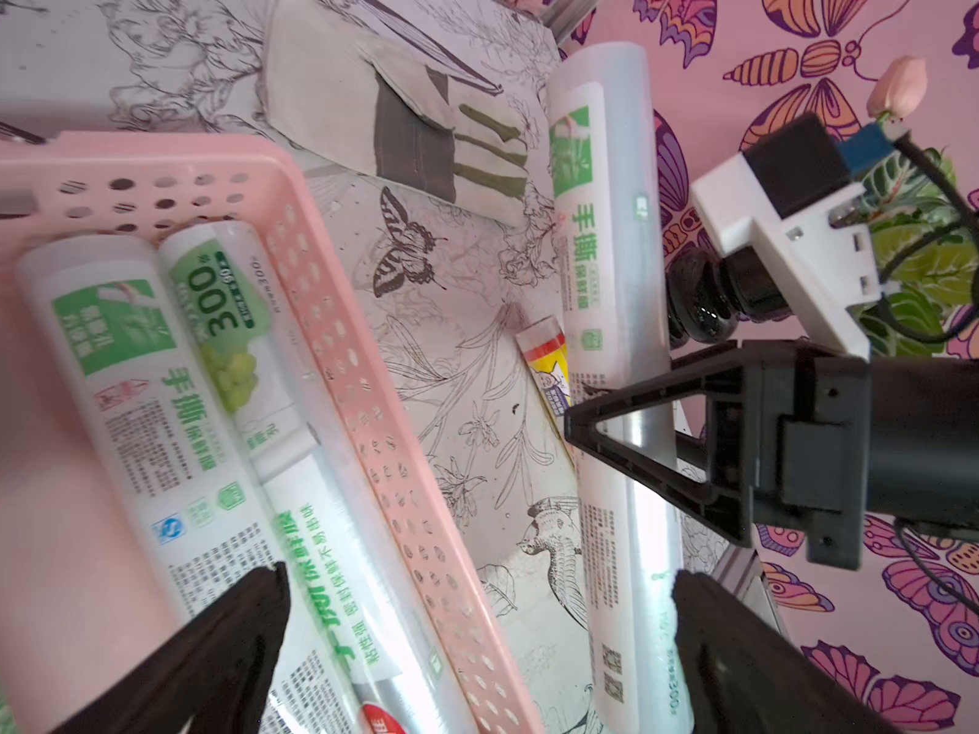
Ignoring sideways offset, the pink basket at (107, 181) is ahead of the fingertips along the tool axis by 0.110 metres.
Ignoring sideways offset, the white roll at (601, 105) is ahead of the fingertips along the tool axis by 0.143 metres.
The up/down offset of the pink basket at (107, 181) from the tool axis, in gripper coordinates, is 0.074 metres up.
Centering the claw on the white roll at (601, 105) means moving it 0.051 metres right and 0.100 metres up.
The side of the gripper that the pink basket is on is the left.
